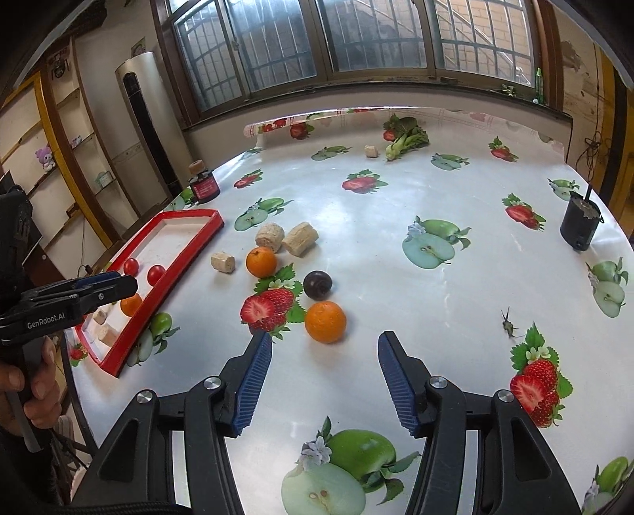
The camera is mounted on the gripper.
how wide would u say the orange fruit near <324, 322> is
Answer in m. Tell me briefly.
The physical width of the orange fruit near <324, 322> comes out to 0.034 meters.

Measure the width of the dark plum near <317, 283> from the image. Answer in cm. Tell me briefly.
From the image, the width of the dark plum near <317, 283> is estimated at 2.6 centimeters.

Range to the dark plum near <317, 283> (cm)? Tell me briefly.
The z-distance from the camera to the dark plum near <317, 283> is 22.4 centimeters.

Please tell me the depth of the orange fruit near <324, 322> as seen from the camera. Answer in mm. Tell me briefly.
Relative to the camera, the orange fruit near <324, 322> sits at a depth of 185 millimeters.

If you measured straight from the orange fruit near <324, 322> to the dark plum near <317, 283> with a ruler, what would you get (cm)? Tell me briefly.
Straight-line distance, the orange fruit near <324, 322> to the dark plum near <317, 283>: 4.8 centimeters.

